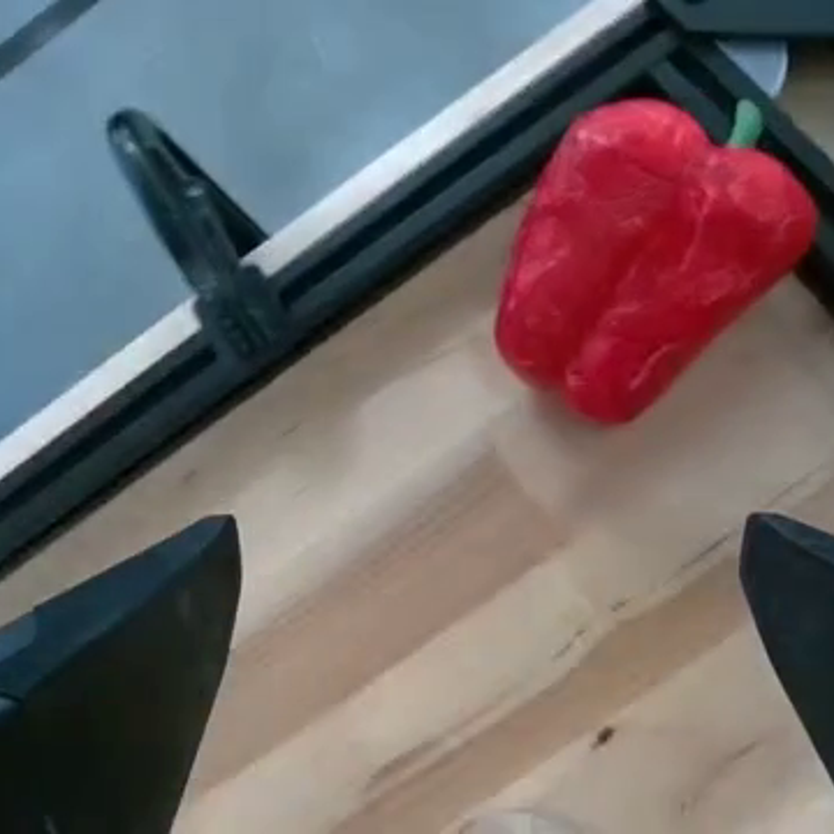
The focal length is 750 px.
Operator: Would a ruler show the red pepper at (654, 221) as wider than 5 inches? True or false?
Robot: False.
